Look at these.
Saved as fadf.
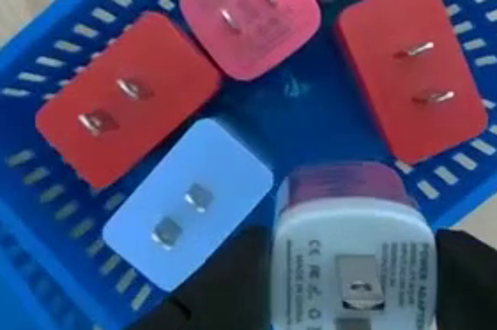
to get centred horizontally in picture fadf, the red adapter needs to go right.
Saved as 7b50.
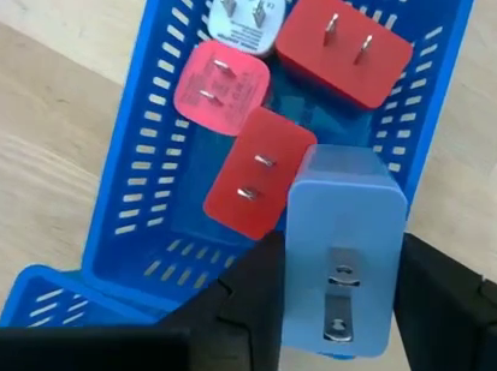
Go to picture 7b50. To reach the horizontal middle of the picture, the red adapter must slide left.
